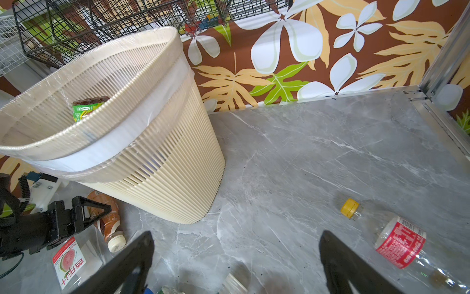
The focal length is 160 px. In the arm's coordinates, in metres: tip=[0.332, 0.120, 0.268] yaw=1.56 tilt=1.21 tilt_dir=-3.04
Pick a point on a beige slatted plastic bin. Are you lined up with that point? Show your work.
Beige slatted plastic bin: pixel (142, 151)
Spot straight below the gripper: (276, 283)
Gap right in the picture ≈ -0.119 m
Gap up in the picture ≈ 0.100 m
Picture right, in the arm's axes = (cos(yaw), sin(yaw)) = (cos(1.56), sin(1.56)) = (0.011, 1.000)
Picture up, in the arm's axes = (-sin(yaw), cos(yaw)) = (-1.000, 0.011)
Move = gap right × picture right + gap up × picture up = -0.119 × (0.011, 1.000) + 0.100 × (-1.000, 0.011) = (-0.101, -0.118) m
New position = tip + move = (0.332, 0.120) + (-0.101, -0.118) = (0.231, 0.002) m
Distance to move = √((-0.101)² + (-0.118)²) = 0.155 m
Lined up (within 0.02 m)? 0.155 ≥ 0.02, so no
